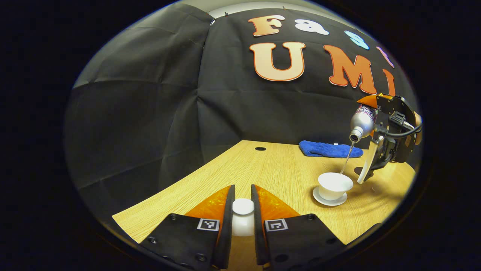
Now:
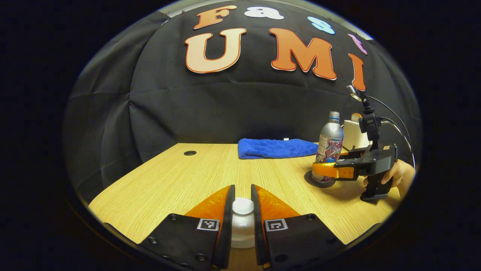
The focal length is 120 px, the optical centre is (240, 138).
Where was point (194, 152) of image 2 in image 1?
[264, 148]
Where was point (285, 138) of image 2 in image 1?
[335, 143]
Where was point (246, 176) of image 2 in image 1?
[317, 169]
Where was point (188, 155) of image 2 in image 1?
[260, 150]
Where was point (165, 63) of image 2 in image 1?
[233, 66]
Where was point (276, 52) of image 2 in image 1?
[332, 69]
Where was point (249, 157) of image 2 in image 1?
[312, 155]
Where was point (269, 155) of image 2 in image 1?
[327, 154]
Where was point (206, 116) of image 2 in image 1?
[275, 118]
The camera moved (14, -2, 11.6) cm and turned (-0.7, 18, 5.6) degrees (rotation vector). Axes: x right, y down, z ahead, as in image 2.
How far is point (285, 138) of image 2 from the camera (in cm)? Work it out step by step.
Match in image 1: (335, 143)
Lens distortion: too large to triangulate
Depth by eye ≈ 60.1 cm
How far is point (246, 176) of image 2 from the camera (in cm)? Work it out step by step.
Match in image 1: (317, 169)
Lens distortion: too large to triangulate
Depth by eye ≈ 31.0 cm
